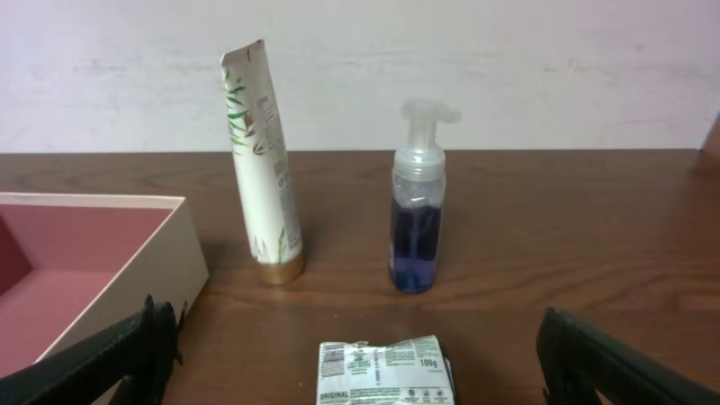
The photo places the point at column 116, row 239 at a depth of 34 centimeters.
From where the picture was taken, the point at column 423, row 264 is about 32 centimeters away.
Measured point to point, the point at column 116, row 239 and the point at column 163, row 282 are 10 centimeters apart.
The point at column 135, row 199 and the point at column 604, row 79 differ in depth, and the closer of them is the point at column 135, row 199.
